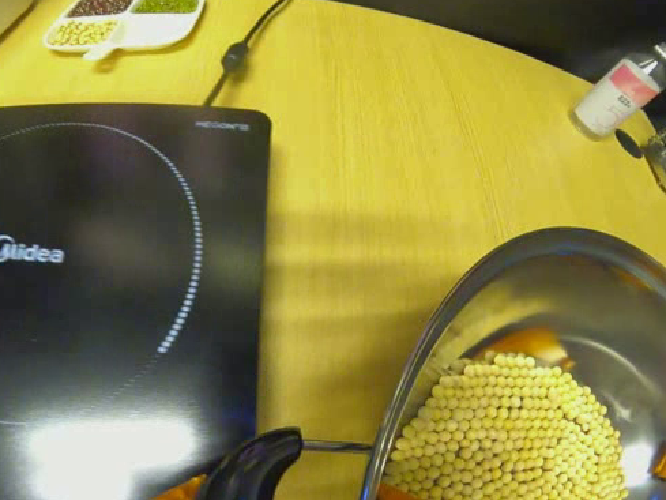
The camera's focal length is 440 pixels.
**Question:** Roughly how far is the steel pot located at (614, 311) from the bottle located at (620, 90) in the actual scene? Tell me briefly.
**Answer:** 35.4 cm or so.

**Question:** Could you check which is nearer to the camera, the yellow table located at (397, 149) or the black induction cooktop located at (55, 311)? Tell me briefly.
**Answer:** The black induction cooktop, I think.

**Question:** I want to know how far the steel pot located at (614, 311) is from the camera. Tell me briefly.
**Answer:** Somewhere near 20.1 cm.

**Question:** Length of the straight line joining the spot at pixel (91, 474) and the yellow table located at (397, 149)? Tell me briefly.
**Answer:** I get 34.4 cm.

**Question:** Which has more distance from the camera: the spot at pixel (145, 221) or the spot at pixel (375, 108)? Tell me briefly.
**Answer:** My answer is the spot at pixel (375, 108).

